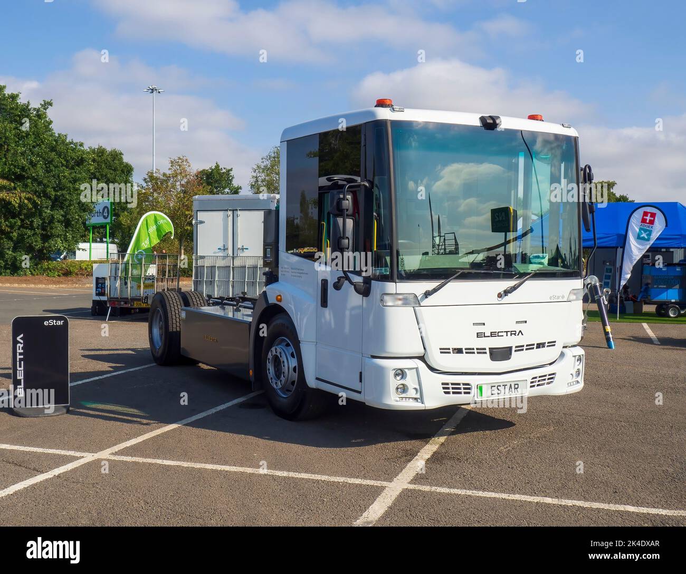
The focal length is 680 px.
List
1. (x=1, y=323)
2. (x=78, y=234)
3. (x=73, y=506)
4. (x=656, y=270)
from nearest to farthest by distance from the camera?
(x=73, y=506)
(x=1, y=323)
(x=656, y=270)
(x=78, y=234)

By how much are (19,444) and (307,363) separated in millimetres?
2660

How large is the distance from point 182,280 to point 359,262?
13654 millimetres

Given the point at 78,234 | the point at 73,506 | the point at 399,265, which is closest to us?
the point at 73,506

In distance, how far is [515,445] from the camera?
6.16m

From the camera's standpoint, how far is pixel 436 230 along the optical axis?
5.74m

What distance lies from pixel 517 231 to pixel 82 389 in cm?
573

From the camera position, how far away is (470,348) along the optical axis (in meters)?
5.82

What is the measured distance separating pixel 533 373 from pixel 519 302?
66cm

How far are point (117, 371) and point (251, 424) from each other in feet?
12.8

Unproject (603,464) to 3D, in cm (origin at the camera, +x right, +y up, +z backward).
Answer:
(214, -146, -560)

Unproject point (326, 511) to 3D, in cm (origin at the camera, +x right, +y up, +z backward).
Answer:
(-11, -148, -447)

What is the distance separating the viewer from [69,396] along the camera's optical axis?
7.80 metres

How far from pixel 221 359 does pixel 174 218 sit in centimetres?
2858

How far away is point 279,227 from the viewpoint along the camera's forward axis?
7.05m

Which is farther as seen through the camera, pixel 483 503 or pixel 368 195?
pixel 368 195

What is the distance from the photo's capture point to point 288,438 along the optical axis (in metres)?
6.30

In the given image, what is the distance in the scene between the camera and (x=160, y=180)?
37875mm

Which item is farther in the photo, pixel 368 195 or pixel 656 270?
pixel 656 270

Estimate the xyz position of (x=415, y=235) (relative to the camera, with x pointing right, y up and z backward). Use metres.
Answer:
(0.60, 0.42, -5.64)

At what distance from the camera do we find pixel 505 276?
5953mm

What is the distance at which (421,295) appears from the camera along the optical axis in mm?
5625

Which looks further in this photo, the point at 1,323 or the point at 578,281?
the point at 1,323
